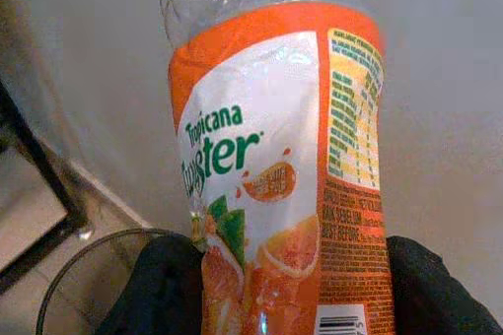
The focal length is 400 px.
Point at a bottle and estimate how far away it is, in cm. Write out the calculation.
Location: (277, 64)
Edges: (195, 226), (382, 216)
Size in the image = sqrt((382 - 195)^2 + (226 - 216)^2) = 187 px
Physical size: about 3.8 cm
Distance from the camera = focal length * physical size / size in the image = 400 * 3.8 / 187 = 8.1 cm
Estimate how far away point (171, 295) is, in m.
0.072
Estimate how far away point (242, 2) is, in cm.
8.4
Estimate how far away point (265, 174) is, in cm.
7.5
